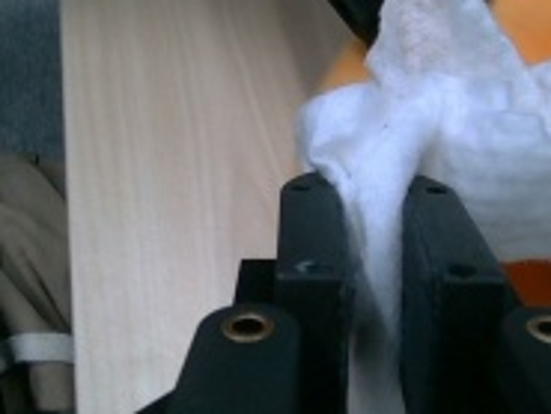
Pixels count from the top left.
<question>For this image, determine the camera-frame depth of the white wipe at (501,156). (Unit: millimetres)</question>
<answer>97 mm</answer>
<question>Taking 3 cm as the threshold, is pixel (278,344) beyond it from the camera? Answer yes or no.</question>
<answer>yes</answer>
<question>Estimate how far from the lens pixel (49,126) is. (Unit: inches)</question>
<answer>47.0 in</answer>
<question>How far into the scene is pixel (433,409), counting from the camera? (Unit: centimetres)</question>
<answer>7.5 cm</answer>
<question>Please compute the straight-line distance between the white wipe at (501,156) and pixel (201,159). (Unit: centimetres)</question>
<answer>18.0 cm</answer>
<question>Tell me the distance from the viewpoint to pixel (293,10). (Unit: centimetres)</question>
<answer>30.6 cm</answer>
